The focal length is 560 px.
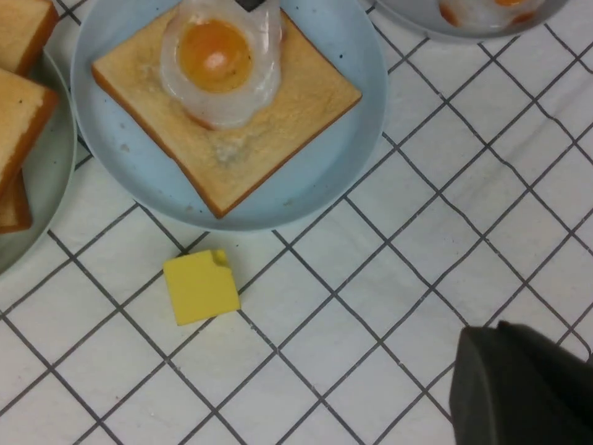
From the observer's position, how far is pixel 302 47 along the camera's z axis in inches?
13.64

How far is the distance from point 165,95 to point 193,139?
0.102 ft

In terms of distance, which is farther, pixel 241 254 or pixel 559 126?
pixel 559 126

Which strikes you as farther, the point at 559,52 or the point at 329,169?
the point at 559,52

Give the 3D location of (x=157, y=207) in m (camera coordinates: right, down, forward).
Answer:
(-0.079, -0.009, 0.313)

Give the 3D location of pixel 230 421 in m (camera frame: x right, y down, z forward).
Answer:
(-0.037, 0.112, 0.311)

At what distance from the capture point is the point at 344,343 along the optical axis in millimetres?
331

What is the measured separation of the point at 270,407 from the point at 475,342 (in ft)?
0.754

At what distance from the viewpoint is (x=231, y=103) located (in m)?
0.318

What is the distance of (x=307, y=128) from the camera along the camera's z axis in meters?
0.337

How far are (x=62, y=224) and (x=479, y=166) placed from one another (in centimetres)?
26.2

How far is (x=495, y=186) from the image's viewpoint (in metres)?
0.369

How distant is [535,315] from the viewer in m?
0.355

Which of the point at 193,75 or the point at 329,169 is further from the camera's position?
the point at 329,169

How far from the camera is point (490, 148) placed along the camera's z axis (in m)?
0.374

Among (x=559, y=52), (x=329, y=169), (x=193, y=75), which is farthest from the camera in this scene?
(x=559, y=52)

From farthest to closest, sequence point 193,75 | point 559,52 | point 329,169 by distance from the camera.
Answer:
point 559,52 > point 329,169 > point 193,75

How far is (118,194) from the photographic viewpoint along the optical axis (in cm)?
32.7

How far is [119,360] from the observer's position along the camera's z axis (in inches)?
12.13

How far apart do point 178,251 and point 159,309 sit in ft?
0.117

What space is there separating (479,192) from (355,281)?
102mm

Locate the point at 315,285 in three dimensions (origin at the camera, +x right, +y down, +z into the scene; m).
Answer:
(0.011, 0.038, 0.335)

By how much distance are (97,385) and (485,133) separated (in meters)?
0.287
